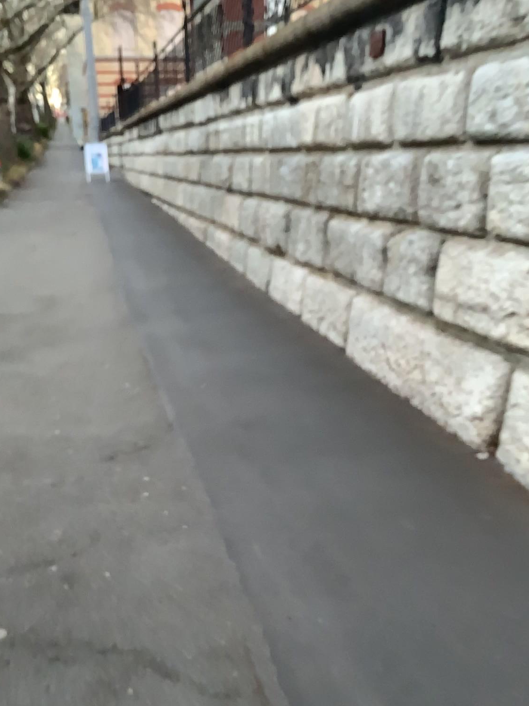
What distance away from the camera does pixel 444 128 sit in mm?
4062

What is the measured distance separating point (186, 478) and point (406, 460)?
1.00m

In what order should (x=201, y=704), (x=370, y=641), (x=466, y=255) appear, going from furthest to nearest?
1. (x=466, y=255)
2. (x=370, y=641)
3. (x=201, y=704)

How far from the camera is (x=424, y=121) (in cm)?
432

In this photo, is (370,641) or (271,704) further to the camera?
(370,641)

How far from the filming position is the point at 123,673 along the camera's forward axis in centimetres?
214

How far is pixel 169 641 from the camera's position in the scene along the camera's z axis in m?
2.27

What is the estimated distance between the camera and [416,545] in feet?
9.09

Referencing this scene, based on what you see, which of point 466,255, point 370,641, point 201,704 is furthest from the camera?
point 466,255

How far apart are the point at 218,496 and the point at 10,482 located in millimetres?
942

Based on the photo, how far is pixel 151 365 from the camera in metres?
4.90

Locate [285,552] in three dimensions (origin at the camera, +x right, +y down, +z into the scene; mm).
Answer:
(76, 711, 2728)

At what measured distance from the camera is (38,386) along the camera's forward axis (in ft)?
15.1

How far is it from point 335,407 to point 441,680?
2.15m

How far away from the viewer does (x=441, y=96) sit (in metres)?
4.12

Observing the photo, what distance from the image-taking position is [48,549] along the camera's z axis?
109 inches

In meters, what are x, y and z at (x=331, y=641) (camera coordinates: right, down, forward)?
(0.20, 0.85, 2.26)

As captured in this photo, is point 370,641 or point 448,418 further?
point 448,418

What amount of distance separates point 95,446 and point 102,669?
1616mm

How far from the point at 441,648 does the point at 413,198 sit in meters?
2.82

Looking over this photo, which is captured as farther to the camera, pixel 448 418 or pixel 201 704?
pixel 448 418

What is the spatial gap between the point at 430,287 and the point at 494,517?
1.59m

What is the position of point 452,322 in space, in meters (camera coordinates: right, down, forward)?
(0.97, -0.16, 3.98)
